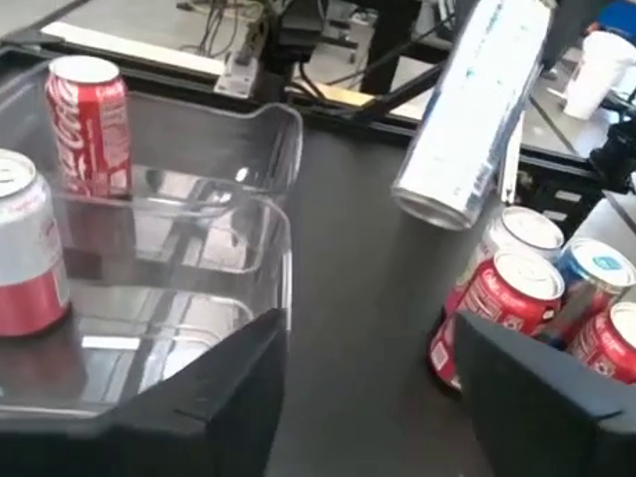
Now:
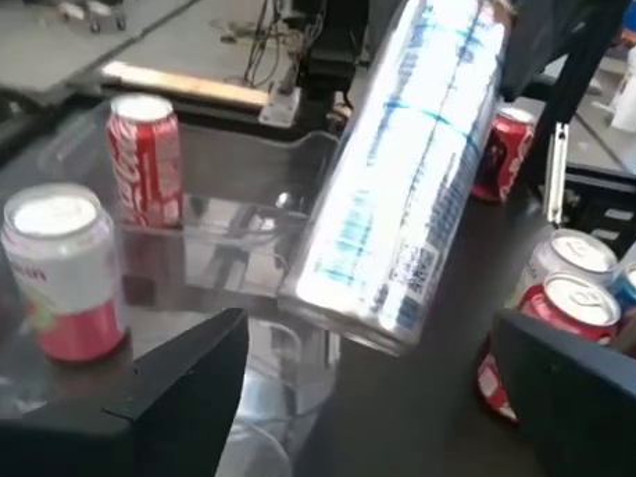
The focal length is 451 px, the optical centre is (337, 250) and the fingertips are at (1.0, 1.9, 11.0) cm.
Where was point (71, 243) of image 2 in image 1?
[3, 210]
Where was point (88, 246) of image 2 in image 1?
[22, 214]
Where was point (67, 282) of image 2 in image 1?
out of view
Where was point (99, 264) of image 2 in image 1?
[35, 234]
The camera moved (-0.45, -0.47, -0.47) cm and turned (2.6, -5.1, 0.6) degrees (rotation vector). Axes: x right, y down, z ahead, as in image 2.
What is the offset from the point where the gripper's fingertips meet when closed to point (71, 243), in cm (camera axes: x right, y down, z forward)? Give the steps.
Same point in image 1: (3, 210)
Lens distortion: small, but the shift is too small to rely on once the turn is undone
Depth ≈ 29.1 cm
Right of the camera = (x - centre x) × depth / focal length = (71 - 337) × 29.1 / 451 = -17.2 cm
Down from the camera = (y - centre y) × depth / focal length = (243 - 250) × 29.1 / 451 = -0.5 cm
Offset = (right, down, depth) - fingertips = (-17.2, -0.5, 29.1) - (1.0, 1.9, 11.0) = (-18.2, -2.4, 18.1) cm
Between the fingers? no
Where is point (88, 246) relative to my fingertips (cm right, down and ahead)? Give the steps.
Same point in image 1: (22, 214)
Lens distortion: small
Corrected for the turn = (22, 214) rotated by (-2.6, 5.1, -0.6) degrees = (79, 239)
Disparity in x = 79 - 88 = -9 px, too small to triangulate
Depth ≈ 29.7 cm
Right of the camera = (x - centre x) × depth / focal length = (88 - 337) × 29.7 / 451 = -16.4 cm
Down from the camera = (y - centre y) × depth / focal length = (246 - 250) × 29.7 / 451 = -0.3 cm
Offset = (right, down, depth) - fingertips = (-16.4, -0.3, 29.7) - (1.0, 1.9, 11.0) = (-17.4, -2.2, 18.7) cm
Between the fingers? no
